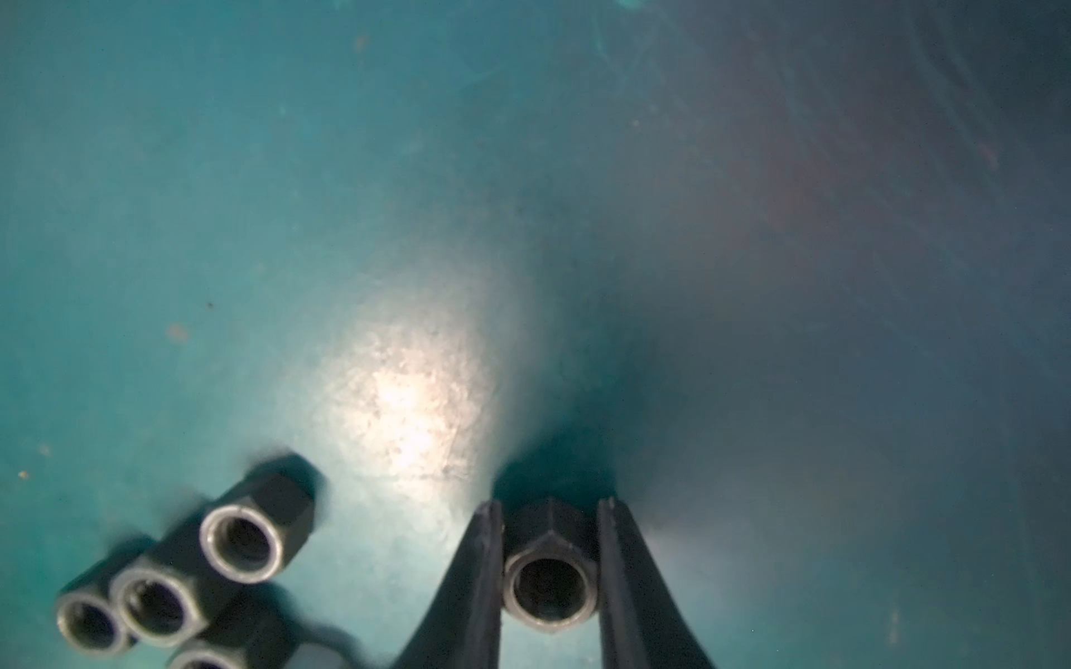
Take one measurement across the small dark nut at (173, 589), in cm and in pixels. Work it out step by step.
Actual size ≈ 2.3 cm
Edge pixels: (146, 552), (203, 629)
Size in the image = sqrt((203 - 146)^2 + (629 - 552)^2) = 96 px
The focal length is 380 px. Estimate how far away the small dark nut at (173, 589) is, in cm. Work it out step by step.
Depth = focal length * actual size / size in the image = 380 * 2.3 / 96 = 9.1 cm
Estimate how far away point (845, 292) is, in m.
0.081
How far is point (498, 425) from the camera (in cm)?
9.2
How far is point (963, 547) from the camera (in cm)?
9.1
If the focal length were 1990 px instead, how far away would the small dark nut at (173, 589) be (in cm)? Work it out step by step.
Depth = focal length * actual size / size in the image = 1990 * 2.3 / 96 = 47.7 cm
